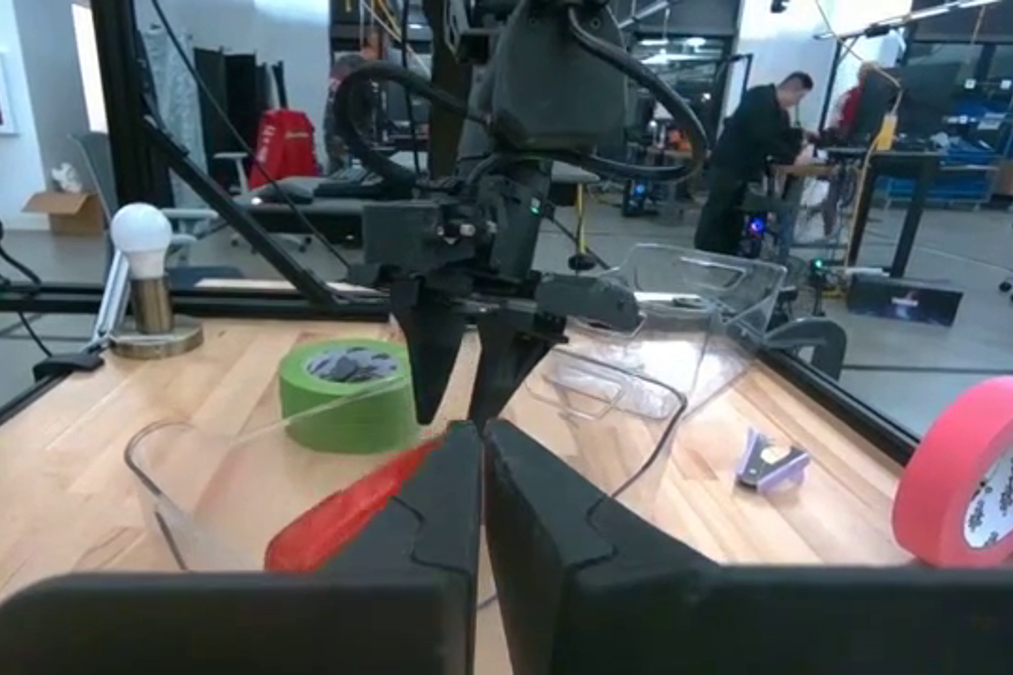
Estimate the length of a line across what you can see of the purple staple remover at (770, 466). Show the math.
Real span ~ 4.8 cm
Edges: (743, 455), (802, 479)
Span in pixels = sqrt((802 - 743)**2 + (479 - 455)**2) = 64 px
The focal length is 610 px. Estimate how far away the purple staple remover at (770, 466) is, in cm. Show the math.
Distance from the camera = focal length * real span / span in pixels = 610 * 4.8 / 64 = 45.8 cm
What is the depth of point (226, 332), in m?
0.719
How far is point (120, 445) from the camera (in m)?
0.469
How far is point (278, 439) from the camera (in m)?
0.487
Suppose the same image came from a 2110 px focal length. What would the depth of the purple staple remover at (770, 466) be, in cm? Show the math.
Distance from the camera = focal length * real span / span in pixels = 2110 * 4.8 / 64 = 158.2 cm
